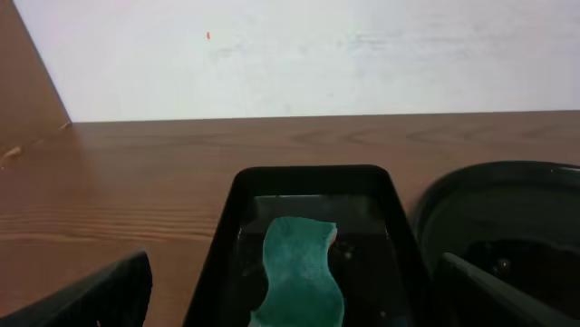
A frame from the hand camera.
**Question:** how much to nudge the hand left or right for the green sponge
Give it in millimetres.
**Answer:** right by 9

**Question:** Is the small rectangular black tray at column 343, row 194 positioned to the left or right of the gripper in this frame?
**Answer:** right

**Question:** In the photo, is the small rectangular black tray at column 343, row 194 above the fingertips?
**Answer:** yes

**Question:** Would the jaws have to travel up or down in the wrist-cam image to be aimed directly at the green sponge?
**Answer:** down

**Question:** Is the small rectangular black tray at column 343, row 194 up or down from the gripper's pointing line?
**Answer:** down

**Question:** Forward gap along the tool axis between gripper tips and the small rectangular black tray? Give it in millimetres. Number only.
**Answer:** 252

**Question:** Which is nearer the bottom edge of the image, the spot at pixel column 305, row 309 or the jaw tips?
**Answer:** the spot at pixel column 305, row 309

